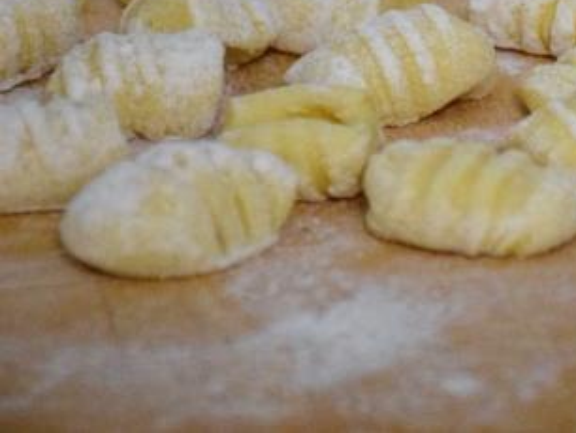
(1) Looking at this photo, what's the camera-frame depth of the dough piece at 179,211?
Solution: 291 millimeters.
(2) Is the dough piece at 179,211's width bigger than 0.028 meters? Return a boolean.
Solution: False
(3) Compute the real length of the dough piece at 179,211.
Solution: 31 millimeters.
